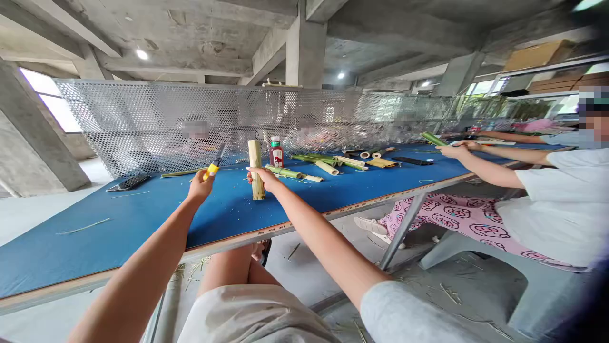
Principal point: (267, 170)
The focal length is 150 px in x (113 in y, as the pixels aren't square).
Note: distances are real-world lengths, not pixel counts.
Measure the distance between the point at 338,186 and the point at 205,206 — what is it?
0.438 m

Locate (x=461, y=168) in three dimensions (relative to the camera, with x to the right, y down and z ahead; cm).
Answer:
(91.5, -1.4, 71.5)

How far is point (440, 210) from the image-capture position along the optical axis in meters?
0.883

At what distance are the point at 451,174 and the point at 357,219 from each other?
1020 mm

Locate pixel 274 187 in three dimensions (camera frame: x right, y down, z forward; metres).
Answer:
(0.018, 0.058, 0.403)

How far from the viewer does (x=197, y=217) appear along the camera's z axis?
0.376 metres

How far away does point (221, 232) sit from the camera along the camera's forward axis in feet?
1.059

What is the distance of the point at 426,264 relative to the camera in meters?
1.045

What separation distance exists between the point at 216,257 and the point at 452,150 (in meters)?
1.312

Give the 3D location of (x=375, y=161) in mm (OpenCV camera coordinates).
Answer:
(559, -62, 788)

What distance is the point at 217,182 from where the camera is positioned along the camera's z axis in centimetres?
62.3

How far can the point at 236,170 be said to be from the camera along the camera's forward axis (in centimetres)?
77.0

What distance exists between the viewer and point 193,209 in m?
0.337

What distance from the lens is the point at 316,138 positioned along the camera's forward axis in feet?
5.049

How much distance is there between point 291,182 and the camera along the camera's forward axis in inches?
23.13
